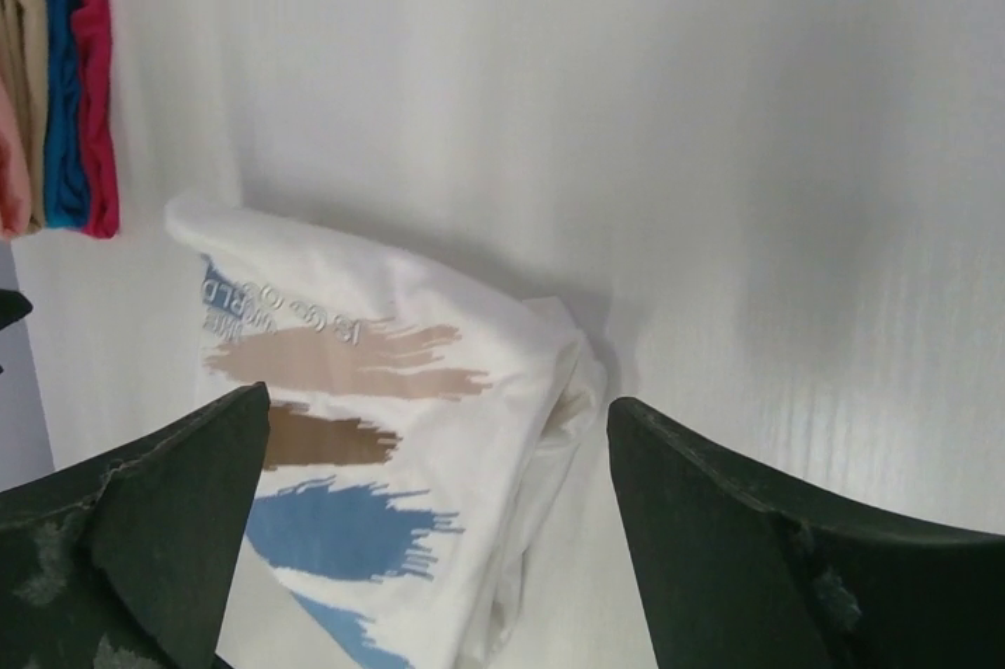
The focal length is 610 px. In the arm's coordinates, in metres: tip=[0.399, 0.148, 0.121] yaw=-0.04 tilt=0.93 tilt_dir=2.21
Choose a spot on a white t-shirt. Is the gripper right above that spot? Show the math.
White t-shirt: at (433, 377)
Where the gripper would land: (623, 338)
Offset right in the picture ~ -0.072 m
Offset up in the picture ~ -0.023 m
Picture right, in the arm's axes = (cos(yaw), sin(yaw)) = (cos(-0.04), sin(-0.04)) = (0.999, -0.040)
Picture up, in the arm's axes = (-sin(yaw), cos(yaw)) = (0.040, 0.999)
Move = offset right * picture right + offset up * picture up = -0.072 * (0.999, -0.040) + (-0.023) * (0.040, 0.999) = (-0.073, -0.020) m
Goal = tip + move = (0.399, 0.148) + (-0.073, -0.020) = (0.326, 0.128) m
Distance to move = sqrt((-0.073)**2 + (-0.020)**2) = 0.076 m
Lined up (within 0.02 m)? 0.076 >= 0.02, so no
